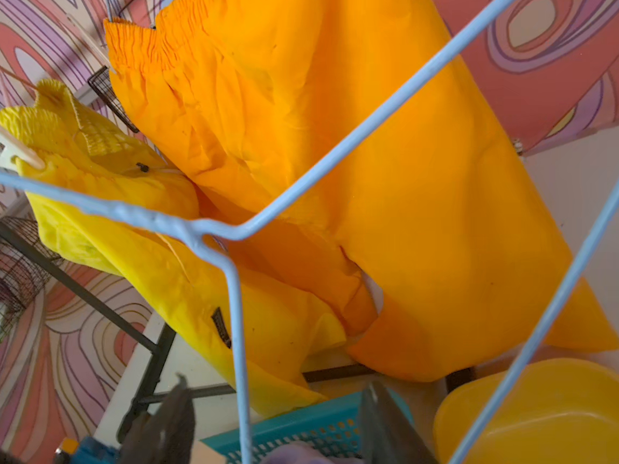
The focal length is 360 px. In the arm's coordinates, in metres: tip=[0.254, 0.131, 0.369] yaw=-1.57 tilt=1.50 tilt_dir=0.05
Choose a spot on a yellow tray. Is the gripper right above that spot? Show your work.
Yellow tray: pixel (578, 441)
Where the gripper would land: below the picture
Offset right in the picture ≈ 0.090 m
Offset up in the picture ≈ 0.116 m
Picture right, in the arm's axes = (cos(yaw), sin(yaw)) = (cos(-1.57), sin(-1.57)) = (0.001, -1.000)
Picture up, in the arm's axes = (-sin(yaw), cos(yaw)) = (1.000, 0.001)
Move = offset right × picture right + offset up × picture up = 0.090 × (0.001, -1.000) + 0.116 × (1.000, 0.001) = (0.116, -0.090) m
New position = tip + move = (0.254, 0.131) + (0.116, -0.090) = (0.370, 0.041) m
Distance to move = √(0.116² + (-0.090)²) = 0.147 m
Lined up (within 0.02 m)? 0.147 ≥ 0.02, so no
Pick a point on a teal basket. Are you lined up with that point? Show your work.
Teal basket: pixel (323, 425)
Where the gripper would land: below the picture
Offset right in the picture ≈ -0.119 m
Offset up in the picture ≈ 0.148 m
Picture right, in the arm's axes = (cos(yaw), sin(yaw)) = (cos(-1.57), sin(-1.57)) = (0.001, -1.000)
Picture up, in the arm's axes = (-sin(yaw), cos(yaw)) = (1.000, 0.001)
Move = offset right × picture right + offset up × picture up = -0.119 × (0.001, -1.000) + 0.148 × (1.000, 0.001) = (0.148, 0.119) m
New position = tip + move = (0.254, 0.131) + (0.148, 0.119) = (0.402, 0.250) m
Distance to move = √(0.148² + 0.119²) = 0.190 m
Lined up (within 0.02 m)? 0.190 ≥ 0.02, so no
